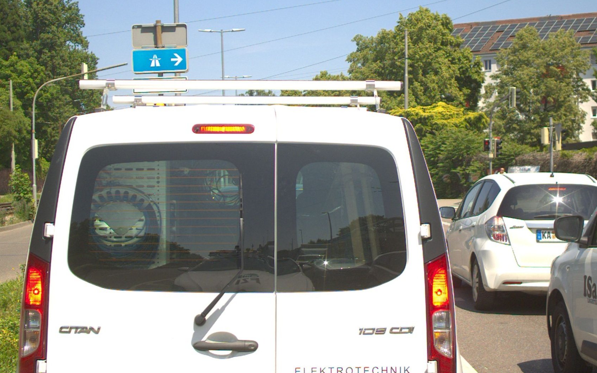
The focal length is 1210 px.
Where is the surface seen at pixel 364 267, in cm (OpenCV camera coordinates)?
(26, 32, 481)

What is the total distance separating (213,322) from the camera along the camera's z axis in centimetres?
432

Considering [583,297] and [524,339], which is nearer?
[583,297]

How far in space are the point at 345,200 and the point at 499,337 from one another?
6.81 meters

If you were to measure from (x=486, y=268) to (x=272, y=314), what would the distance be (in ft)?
30.0

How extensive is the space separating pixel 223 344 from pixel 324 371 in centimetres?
38

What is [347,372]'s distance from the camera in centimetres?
439

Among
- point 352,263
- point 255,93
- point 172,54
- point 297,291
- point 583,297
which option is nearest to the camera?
point 297,291

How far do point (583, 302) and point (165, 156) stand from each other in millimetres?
4748

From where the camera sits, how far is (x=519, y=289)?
1279 centimetres

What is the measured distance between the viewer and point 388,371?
444cm

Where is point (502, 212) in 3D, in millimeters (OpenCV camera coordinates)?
(2199, 277, 13056)

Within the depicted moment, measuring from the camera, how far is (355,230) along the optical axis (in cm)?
479

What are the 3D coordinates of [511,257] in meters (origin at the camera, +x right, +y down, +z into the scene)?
(2.23, 0.73, 12.69)

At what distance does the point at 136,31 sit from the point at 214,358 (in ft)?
72.2

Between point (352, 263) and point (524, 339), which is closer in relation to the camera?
point (352, 263)

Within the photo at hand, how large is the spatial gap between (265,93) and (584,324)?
4.40 meters

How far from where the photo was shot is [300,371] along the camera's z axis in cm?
437

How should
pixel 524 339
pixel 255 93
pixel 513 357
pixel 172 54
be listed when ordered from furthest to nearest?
pixel 172 54
pixel 524 339
pixel 513 357
pixel 255 93

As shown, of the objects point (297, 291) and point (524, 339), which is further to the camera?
point (524, 339)

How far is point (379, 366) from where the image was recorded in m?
4.44

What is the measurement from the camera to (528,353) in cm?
1046

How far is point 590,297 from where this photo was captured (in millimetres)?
8120
